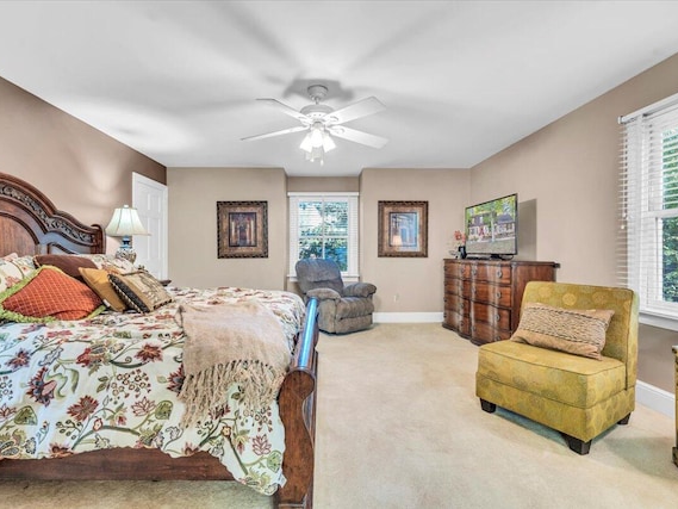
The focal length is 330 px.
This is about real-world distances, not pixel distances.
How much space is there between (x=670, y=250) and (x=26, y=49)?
4587mm

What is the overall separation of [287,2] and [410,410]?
2669mm

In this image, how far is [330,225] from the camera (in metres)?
5.85

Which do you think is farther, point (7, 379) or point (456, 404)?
point (456, 404)

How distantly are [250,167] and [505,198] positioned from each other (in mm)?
3652

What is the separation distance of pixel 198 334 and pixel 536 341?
2221 mm

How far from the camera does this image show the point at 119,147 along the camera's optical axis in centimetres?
388

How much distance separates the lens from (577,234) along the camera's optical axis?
3215 mm

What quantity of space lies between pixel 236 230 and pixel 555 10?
450 centimetres

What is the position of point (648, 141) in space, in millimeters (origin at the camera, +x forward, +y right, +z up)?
(2547, 2307, 844)

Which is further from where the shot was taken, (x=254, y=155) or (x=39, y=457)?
(x=254, y=155)

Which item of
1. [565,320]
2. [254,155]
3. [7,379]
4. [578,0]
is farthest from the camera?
[254,155]

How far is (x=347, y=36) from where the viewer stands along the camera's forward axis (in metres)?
2.00

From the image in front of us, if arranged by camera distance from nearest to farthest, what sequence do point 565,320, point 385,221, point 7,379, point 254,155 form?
1. point 7,379
2. point 565,320
3. point 254,155
4. point 385,221

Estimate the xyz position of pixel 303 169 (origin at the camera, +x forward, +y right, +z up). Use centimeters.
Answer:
(538, -59, 138)

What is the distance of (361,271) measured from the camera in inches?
218

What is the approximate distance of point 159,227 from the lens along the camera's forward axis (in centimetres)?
488

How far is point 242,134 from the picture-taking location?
3.68 meters

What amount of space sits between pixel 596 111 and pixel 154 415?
391 centimetres

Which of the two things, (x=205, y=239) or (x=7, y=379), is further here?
(x=205, y=239)

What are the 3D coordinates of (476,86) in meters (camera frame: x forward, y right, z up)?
(2.69, 1.09, 1.34)

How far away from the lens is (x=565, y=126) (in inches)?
131

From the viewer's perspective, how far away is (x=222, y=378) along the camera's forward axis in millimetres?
1319
